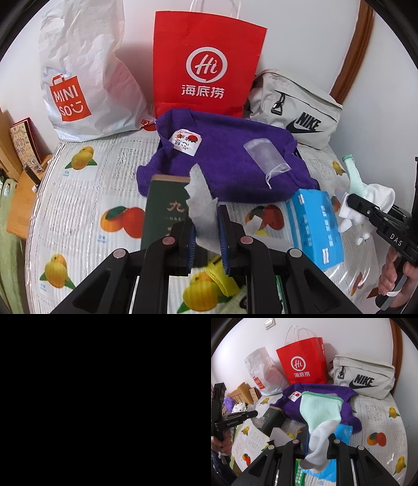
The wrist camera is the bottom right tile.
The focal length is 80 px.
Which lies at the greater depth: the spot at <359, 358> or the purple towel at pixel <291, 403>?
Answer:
In terms of distance to the camera, between the spot at <359, 358> and the purple towel at pixel <291, 403> the larger belongs to the purple towel at pixel <291, 403>.
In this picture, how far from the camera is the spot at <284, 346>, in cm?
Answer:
From the viewpoint of this photo, the spot at <284, 346> is 29.4 cm away.
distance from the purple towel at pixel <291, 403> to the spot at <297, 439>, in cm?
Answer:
The vector from the purple towel at pixel <291, 403> to the spot at <297, 439> has a length of 33.1 cm.
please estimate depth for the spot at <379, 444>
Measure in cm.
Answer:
The z-distance from the camera to the spot at <379, 444> is 17.8 cm.
